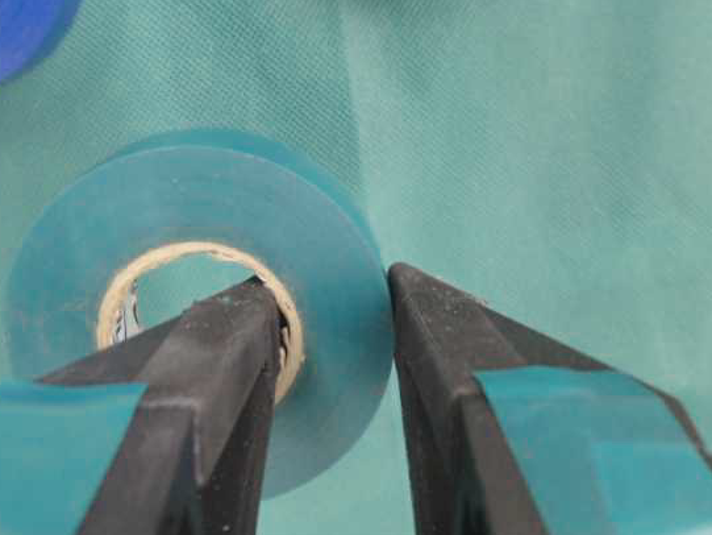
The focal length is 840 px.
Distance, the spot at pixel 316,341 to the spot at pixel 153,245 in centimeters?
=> 3.3 cm
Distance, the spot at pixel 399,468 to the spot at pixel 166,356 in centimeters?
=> 17.1 cm
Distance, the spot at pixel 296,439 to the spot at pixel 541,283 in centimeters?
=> 11.7 cm
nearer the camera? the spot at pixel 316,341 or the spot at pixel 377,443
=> The spot at pixel 316,341
